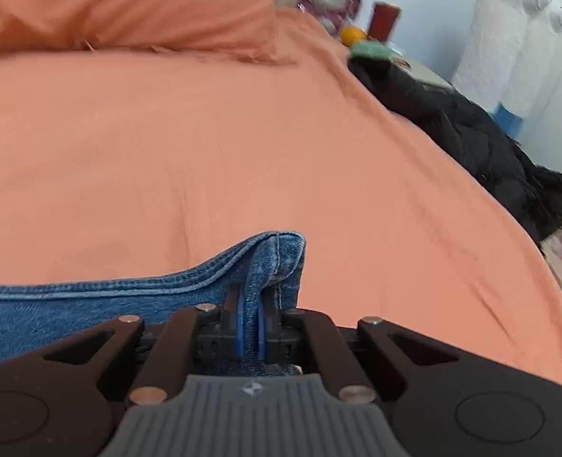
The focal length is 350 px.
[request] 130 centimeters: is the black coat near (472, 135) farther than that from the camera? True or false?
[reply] false
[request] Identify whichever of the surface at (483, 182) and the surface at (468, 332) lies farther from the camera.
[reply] the surface at (483, 182)
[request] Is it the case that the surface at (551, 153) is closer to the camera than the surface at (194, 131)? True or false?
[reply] false
